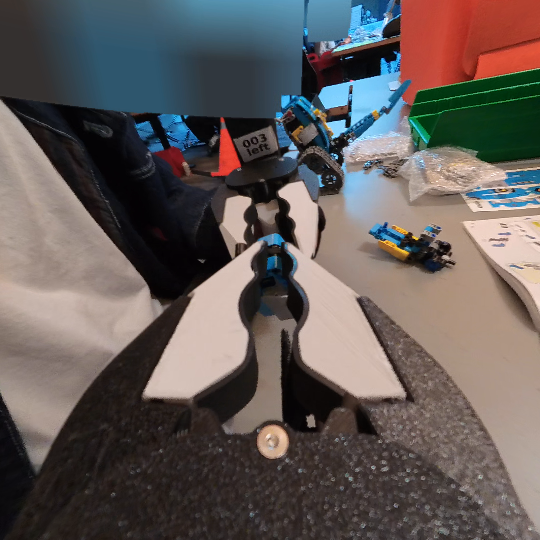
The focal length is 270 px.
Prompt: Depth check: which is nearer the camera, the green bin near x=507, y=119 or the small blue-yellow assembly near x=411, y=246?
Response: the small blue-yellow assembly

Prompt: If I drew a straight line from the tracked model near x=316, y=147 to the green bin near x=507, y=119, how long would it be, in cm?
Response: 31.1 centimeters

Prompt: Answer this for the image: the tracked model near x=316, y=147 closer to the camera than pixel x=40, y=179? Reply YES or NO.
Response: NO

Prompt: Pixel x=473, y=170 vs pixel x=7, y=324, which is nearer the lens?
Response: pixel x=7, y=324

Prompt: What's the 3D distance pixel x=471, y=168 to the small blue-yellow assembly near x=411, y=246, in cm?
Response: 18.9 centimeters

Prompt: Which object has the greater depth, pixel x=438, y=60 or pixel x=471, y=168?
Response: pixel x=438, y=60

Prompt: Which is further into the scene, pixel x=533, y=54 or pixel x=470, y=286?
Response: pixel x=533, y=54

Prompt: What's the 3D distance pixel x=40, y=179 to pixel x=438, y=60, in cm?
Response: 80.1 centimeters

